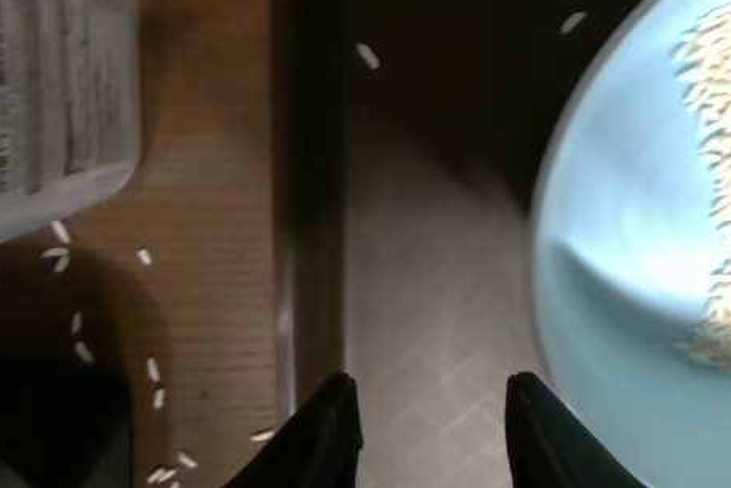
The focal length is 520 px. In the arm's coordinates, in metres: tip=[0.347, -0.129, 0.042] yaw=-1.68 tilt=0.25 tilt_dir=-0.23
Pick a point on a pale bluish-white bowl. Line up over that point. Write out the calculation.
Pale bluish-white bowl: pixel (722, 420)
Going straight down, the gripper lands at: (423, 303)
Offset right in the picture ~ 0.084 m
Offset up in the picture ~ -0.033 m
Picture right, in the arm's axes = (cos(yaw), sin(yaw)) = (cos(-1.68), sin(-1.68)) = (-0.109, -0.994)
Picture up, in the arm's axes = (-sin(yaw), cos(yaw)) = (0.994, -0.109)
Move = offset right * picture right + offset up * picture up = 0.084 * (-0.109, -0.994) + (-0.033) * (0.994, -0.109) = (-0.042, -0.080) m
Target = tip + move = (0.347, -0.129) + (-0.042, -0.080) = (0.305, -0.209) m
Length of the move = sqrt((-0.042)**2 + (-0.080)**2) = 0.090 m
Lined up before moving (within 0.02 m)? 0.090 >= 0.02, so no
